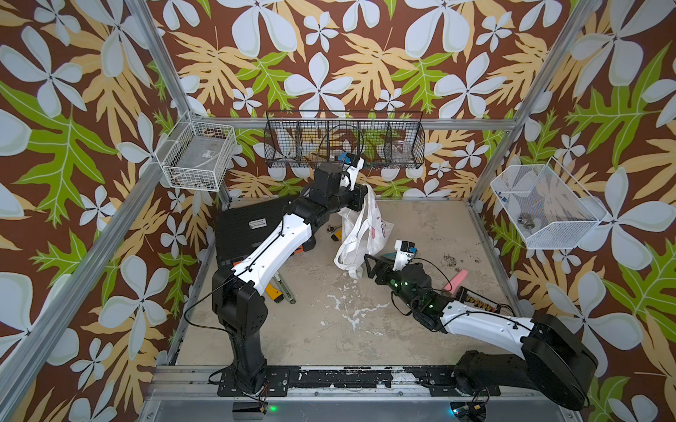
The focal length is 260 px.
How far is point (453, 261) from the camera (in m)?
1.02
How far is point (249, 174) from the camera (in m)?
1.16
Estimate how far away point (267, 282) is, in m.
0.51
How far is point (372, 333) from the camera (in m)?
0.85
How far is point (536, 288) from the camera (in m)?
0.88
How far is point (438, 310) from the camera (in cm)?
61.8
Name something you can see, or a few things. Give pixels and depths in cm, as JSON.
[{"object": "black wire basket", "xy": [377, 140], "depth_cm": 99.3}, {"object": "white mesh basket", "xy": [546, 205], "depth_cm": 82.9}]
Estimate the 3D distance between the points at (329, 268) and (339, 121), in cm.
54.7
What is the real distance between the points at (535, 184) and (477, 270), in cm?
36.1
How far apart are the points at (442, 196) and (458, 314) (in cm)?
81.8
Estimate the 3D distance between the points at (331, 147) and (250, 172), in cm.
40.2
